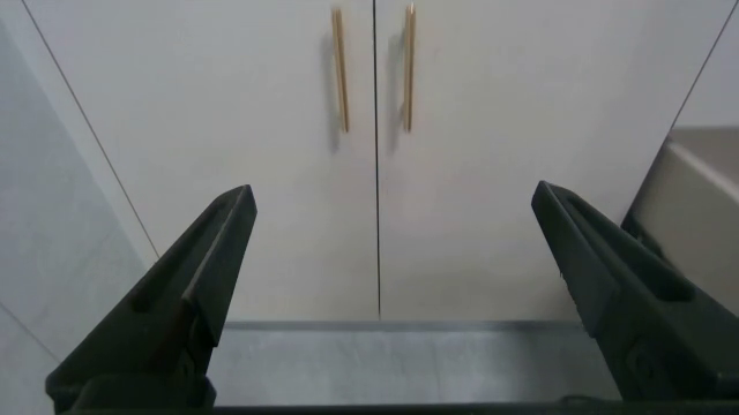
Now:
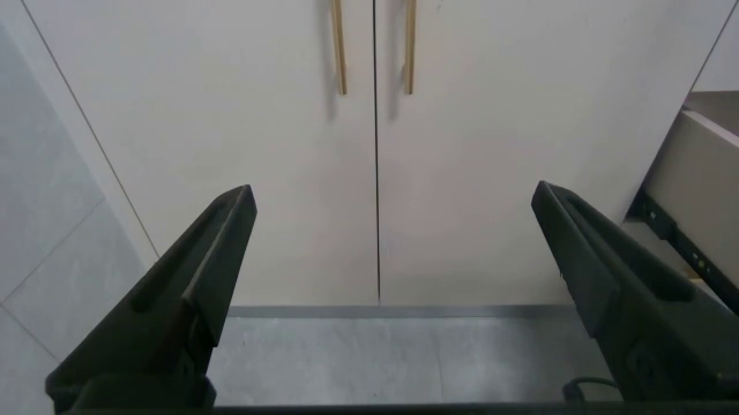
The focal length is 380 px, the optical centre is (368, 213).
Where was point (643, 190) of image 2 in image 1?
[631, 215]
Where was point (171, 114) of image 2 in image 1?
[181, 144]
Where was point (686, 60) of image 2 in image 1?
[669, 98]
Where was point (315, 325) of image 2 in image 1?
[317, 338]
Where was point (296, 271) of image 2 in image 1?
[299, 288]
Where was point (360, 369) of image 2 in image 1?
[361, 381]
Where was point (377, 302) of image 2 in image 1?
[376, 316]
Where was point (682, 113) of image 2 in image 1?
[668, 144]
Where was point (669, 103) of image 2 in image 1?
[654, 136]
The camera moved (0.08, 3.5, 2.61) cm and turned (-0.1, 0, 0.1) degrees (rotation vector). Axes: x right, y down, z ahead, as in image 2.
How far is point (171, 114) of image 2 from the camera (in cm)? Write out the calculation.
Same point in image 1: (181, 144)
Lens distortion: small
With the camera's turn undone = (181, 144) rotated by (0.1, 0, -0.1) degrees = (181, 144)
Shift in y = 144 - 114 = 30 px
Pixels from centre = 144 - 213 = -69 px
Depth = (focal length * move down - pixels from centre * move ahead) / shift = (380 * 3.5 - (-69) * 2.61) / 30 = (1330 - (-180.09)) / 30 = 1510.09 / 30 = 50.3 cm
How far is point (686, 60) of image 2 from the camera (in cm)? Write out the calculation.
Same point in image 1: (669, 98)
Lens distortion: small
With the camera's turn undone = (669, 98) rotated by (0.1, 0, -0.1) degrees = (669, 97)
Shift in y = 97 - 60 = 37 px
Pixels from centre = 97 - 213 = -116 px
Depth = (focal length * move down - pixels from centre * move ahead) / shift = (380 * 3.5 - (-116) * 2.61) / 37 = (1330 - (-302.76)) / 37 = 1632.76 / 37 = 44.1 cm
